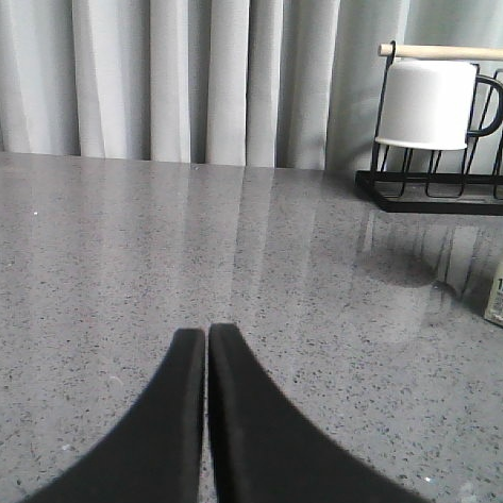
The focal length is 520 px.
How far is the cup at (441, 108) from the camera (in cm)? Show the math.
True size ~ 8.8 cm
Opposite edges: (439, 149), (445, 61)
Size in the image = sqrt((445 - 439)**2 + (149 - 61)**2) = 88 px
Depth = focal length * true size / size in the image = 520 * 8.8 / 88 = 52.0 cm
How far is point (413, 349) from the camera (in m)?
0.34
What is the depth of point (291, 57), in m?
0.73
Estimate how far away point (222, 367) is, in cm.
9.4
